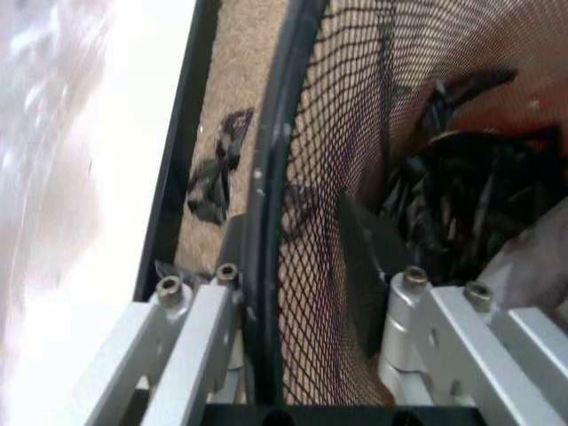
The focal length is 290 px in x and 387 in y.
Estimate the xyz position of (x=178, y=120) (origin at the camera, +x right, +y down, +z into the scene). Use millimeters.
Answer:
(-128, -87, 357)

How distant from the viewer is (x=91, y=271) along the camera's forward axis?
26.1 cm

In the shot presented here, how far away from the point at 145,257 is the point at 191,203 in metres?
0.078

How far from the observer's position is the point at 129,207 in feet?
0.980

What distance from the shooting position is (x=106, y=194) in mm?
273

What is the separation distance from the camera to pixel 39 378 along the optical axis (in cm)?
22.3

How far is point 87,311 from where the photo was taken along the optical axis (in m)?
0.258

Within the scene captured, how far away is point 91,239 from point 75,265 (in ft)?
0.071

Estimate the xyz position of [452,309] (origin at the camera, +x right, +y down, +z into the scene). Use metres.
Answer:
(0.044, 0.018, 0.074)

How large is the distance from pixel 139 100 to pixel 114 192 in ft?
0.258

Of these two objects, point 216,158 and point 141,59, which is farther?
point 216,158

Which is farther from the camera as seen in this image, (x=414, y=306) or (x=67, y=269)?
(x=67, y=269)

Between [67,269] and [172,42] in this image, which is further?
[172,42]

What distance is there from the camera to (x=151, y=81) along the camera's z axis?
0.318 metres

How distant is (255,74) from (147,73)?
143 millimetres

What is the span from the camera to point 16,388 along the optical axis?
8.29 inches

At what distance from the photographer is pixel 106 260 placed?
0.901ft

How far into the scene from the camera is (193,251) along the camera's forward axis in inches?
13.90

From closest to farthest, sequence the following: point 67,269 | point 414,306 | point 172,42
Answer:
point 414,306
point 67,269
point 172,42

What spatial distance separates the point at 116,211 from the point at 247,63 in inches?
9.01

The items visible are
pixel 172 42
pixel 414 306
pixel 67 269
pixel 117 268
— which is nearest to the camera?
pixel 414 306

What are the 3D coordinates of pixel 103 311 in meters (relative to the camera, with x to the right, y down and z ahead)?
(-0.170, 0.069, 0.273)

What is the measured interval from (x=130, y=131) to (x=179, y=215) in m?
0.096
